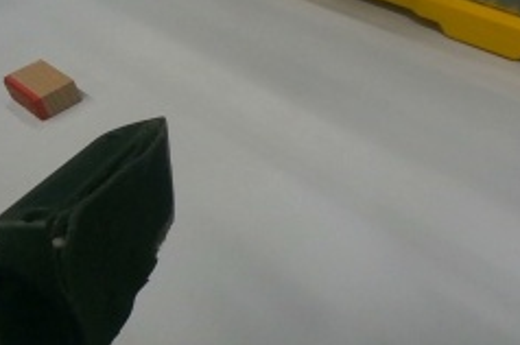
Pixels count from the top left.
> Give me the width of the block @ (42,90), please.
Approx. 0.030 meters.
